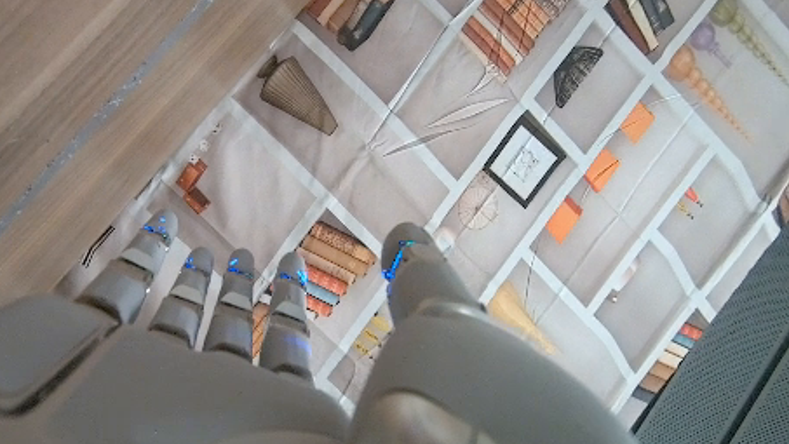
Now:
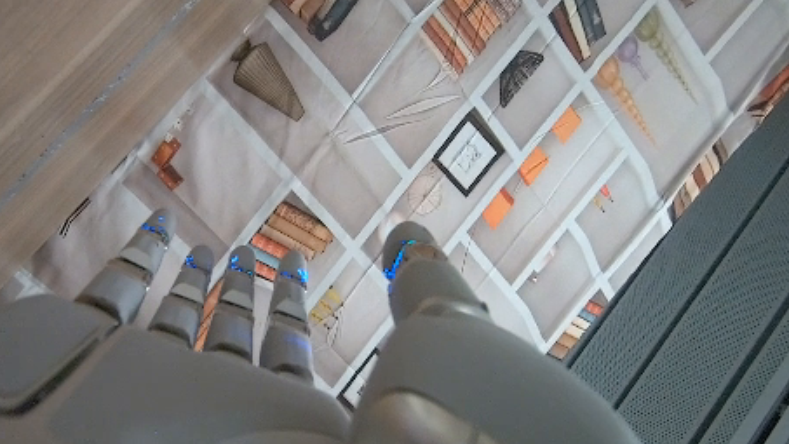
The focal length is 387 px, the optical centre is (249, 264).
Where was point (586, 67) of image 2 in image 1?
[654, 58]
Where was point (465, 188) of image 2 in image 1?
[524, 199]
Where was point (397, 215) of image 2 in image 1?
[447, 231]
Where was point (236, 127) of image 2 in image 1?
[264, 145]
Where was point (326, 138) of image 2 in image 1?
[362, 151]
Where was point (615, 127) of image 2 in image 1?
[696, 123]
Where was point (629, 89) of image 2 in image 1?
[709, 79]
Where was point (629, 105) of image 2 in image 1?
[711, 97]
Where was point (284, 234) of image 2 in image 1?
[321, 256]
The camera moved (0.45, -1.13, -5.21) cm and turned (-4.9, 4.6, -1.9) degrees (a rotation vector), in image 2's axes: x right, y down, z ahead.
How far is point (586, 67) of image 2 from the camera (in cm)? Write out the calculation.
Same point in image 1: (654, 58)
Lens distortion: small, but non-square pixels can throw off triangulation
Depth by eye ≈ 71.7 cm
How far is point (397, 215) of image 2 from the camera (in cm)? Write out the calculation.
Same point in image 1: (447, 231)
Lens distortion: small
Corrected for the turn = (447, 231) rotated by (4.9, -4.6, 1.9) degrees = (412, 205)
Parallax in x = 412 − 397 = 15 px
Pixels from centre = 412 − 249 = 163 px
Depth = (focal length × move right − pixels from centre × move ahead) ÷ parallax = (387 × 0.45 − 163 × (-5.21)) ÷ 15 = (174.15 − (-849.23)) ÷ 15 = 1023.38 ÷ 15 = 68.2 cm
